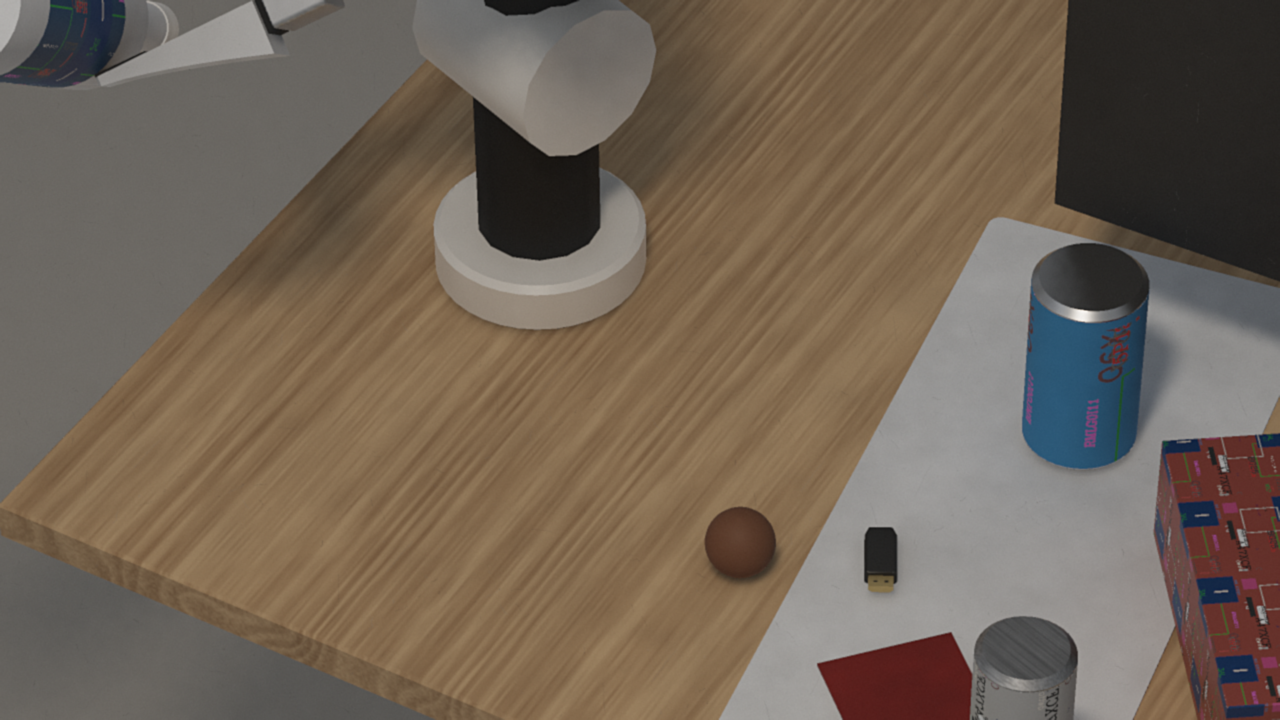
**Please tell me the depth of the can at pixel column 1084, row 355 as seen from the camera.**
2.56 m

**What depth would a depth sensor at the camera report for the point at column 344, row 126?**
4.10 m

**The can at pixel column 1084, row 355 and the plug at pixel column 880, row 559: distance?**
0.16 m

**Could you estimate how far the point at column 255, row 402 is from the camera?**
2.68 m

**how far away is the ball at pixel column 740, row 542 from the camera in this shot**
2.54 m

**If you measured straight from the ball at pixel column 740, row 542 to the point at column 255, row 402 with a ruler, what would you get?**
0.32 m

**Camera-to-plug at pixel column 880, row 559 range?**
2.56 m

